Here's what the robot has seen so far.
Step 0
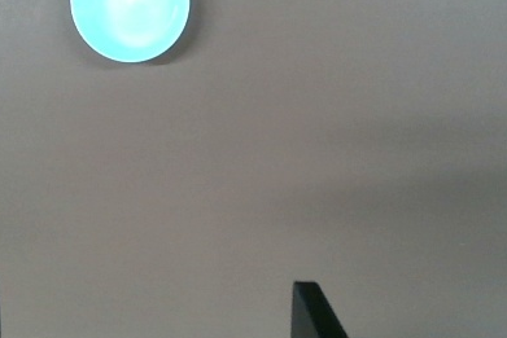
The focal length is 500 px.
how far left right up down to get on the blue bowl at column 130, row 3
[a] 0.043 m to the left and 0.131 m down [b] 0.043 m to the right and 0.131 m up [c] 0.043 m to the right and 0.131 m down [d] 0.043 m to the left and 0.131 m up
[d] 0.043 m to the left and 0.131 m up
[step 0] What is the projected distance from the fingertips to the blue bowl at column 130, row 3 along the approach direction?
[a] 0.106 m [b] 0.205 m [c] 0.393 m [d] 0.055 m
[c] 0.393 m
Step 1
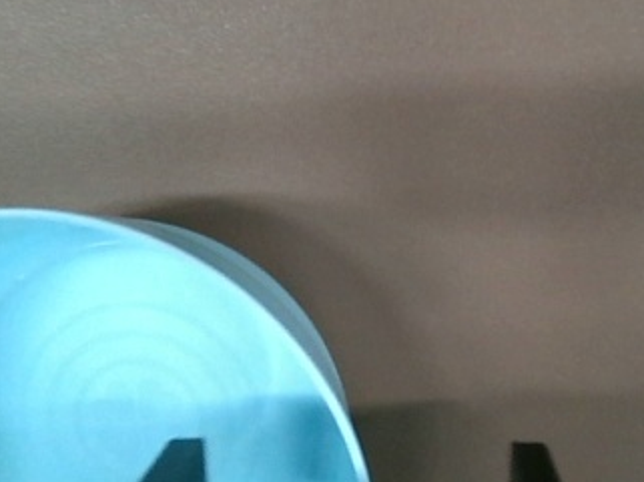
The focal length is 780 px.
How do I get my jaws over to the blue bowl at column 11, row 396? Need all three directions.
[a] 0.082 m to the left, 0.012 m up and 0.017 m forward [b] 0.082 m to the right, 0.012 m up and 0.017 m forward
[a] 0.082 m to the left, 0.012 m up and 0.017 m forward
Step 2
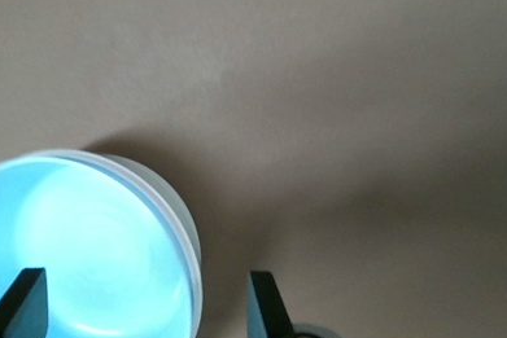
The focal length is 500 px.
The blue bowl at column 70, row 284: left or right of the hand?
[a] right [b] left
[b] left
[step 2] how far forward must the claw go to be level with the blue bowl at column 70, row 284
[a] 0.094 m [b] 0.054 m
[a] 0.094 m
